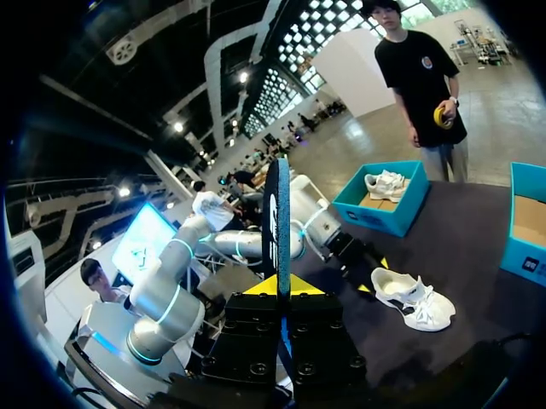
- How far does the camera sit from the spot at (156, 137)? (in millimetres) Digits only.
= 4986
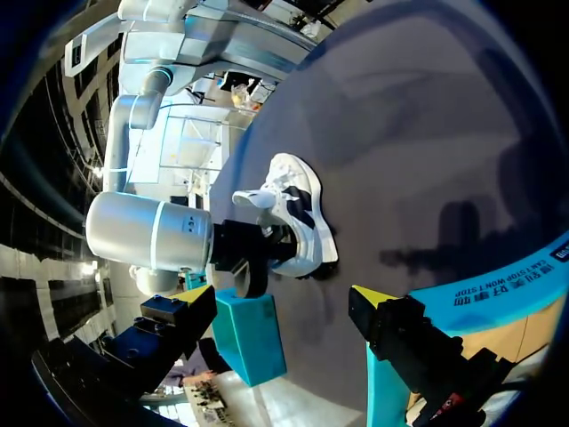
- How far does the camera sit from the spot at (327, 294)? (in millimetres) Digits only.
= 367
